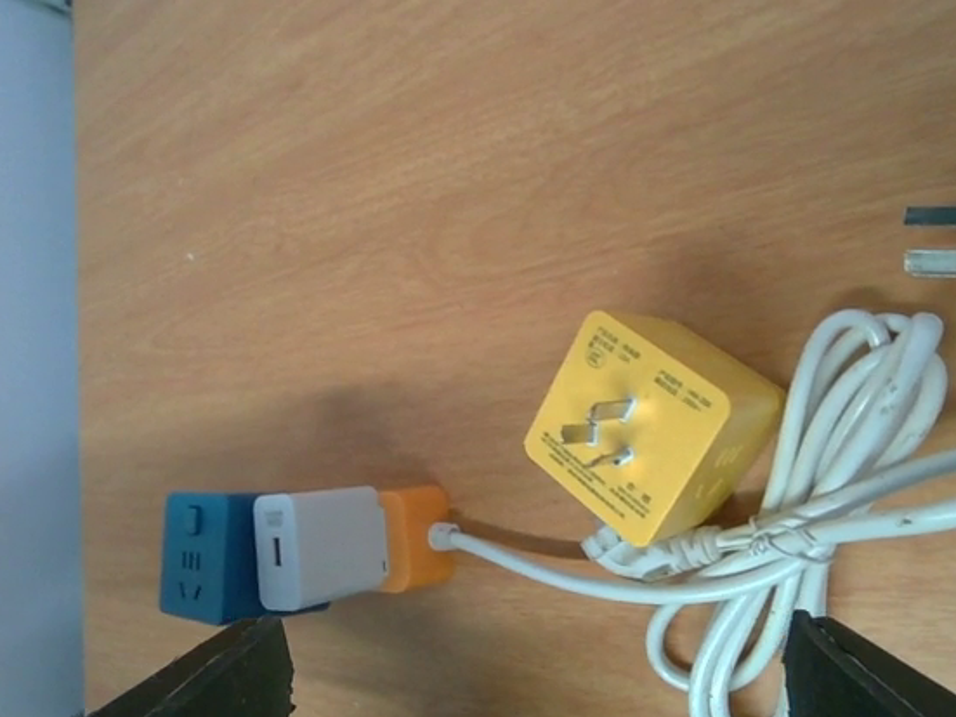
Q1. For someone standing in front of the camera and facing it, is the white adapter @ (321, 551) to their left or right?
[a] left
[b] right
A1. [b] right

Q2. During a left-to-right gripper sweep in the camera's view, is the blue cube socket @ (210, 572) reached after or before the gripper's present spot?
[a] after
[b] before
A2. [b] before

Q3. After exchanging the two side halves of this picture, would the right half contain the blue cube socket?
[a] yes
[b] no
A3. [a] yes

Q4. When the white adapter is dragged toward the photo's centre, which side of it leads, left or right?
[a] left
[b] right
A4. [b] right

